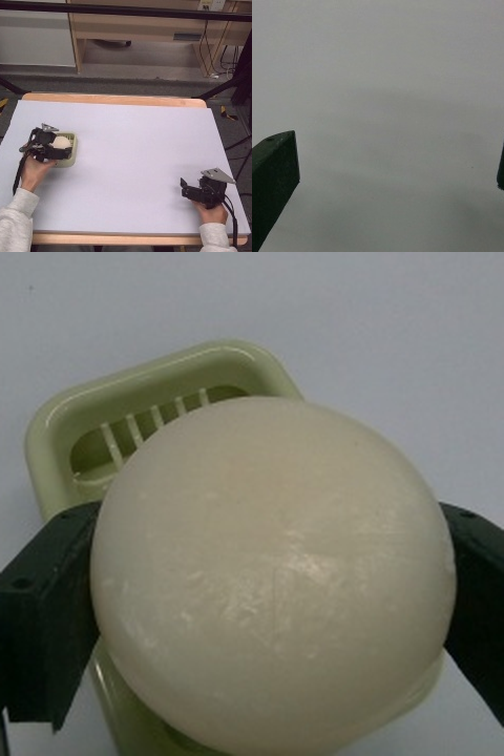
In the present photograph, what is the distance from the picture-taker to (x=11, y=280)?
19.9 centimetres

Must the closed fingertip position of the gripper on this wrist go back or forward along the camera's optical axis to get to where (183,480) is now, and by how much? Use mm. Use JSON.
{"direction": "back", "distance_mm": 44}

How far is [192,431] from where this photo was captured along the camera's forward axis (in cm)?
7.7

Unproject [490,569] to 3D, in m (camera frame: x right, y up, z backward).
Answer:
(0.038, -0.011, -0.077)

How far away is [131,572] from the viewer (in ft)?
0.21

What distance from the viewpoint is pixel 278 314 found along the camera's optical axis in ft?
0.66

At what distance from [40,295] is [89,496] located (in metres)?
0.11

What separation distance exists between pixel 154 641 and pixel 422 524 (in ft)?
0.14

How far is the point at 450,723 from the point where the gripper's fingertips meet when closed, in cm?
8.4

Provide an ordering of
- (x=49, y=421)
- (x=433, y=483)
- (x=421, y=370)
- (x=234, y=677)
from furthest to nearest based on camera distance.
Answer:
(x=421, y=370) → (x=433, y=483) → (x=49, y=421) → (x=234, y=677)

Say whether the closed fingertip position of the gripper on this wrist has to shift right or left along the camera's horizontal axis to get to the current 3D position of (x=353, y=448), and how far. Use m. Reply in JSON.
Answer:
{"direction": "right", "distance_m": 0.017}

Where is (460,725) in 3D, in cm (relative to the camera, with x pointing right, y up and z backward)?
(6.0, -6.4, -13.7)

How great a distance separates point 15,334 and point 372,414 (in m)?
0.15

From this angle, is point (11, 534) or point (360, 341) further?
point (360, 341)

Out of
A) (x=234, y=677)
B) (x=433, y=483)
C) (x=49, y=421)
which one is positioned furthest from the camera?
(x=433, y=483)

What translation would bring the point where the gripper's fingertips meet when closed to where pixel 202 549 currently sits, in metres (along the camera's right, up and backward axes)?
(-0.007, 0.001, 0.049)

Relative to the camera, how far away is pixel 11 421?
16.9 centimetres

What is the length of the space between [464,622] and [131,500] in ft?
0.20

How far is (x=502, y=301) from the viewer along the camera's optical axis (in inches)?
8.31

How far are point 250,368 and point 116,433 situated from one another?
0.162 feet

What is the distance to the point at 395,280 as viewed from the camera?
8.38 inches

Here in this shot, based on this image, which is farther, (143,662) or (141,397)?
(141,397)

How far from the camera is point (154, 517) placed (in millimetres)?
67

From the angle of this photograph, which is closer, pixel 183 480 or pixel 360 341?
pixel 183 480

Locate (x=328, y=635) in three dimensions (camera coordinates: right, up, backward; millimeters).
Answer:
(10, -18, -62)

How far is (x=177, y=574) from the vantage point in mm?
63
